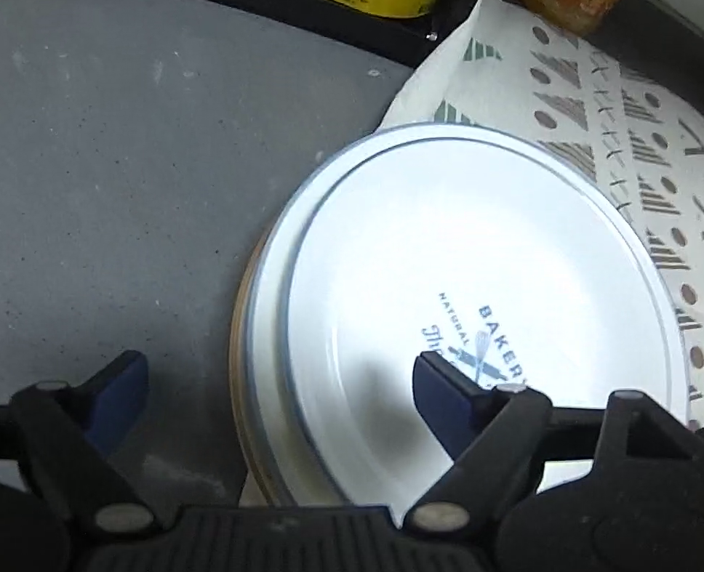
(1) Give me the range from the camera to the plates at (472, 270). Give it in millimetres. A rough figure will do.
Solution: Somewhere near 232 millimeters.
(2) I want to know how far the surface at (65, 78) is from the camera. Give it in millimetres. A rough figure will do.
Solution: Looks like 230 millimeters.
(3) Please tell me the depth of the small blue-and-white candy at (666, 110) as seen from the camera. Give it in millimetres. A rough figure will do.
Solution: I don't see the small blue-and-white candy anywhere in the frame.
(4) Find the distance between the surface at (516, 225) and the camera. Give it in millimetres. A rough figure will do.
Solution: 244 millimeters from the camera.
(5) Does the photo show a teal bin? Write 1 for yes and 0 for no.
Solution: 0
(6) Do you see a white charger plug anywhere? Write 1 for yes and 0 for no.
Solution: 0
